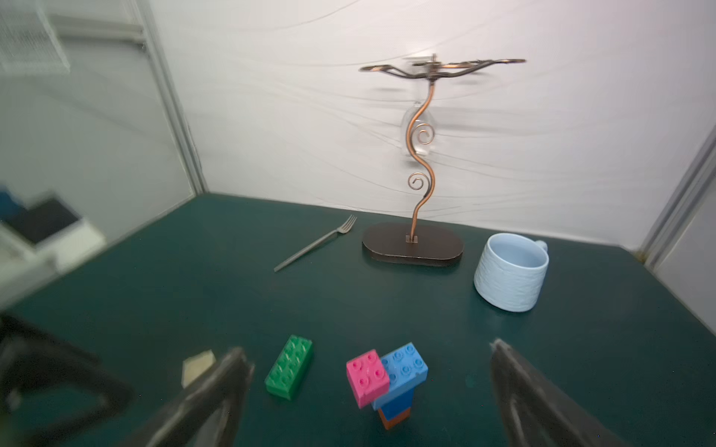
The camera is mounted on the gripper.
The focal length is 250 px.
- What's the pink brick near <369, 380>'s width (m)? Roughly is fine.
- approximately 0.03 m
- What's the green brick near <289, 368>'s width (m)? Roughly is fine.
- approximately 0.04 m
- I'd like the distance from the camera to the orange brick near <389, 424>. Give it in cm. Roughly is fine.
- approximately 28 cm
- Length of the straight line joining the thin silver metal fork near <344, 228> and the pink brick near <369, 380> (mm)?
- approximately 398 mm
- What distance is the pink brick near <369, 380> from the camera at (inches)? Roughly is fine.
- approximately 9 in
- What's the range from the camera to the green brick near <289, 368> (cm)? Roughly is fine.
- approximately 32 cm
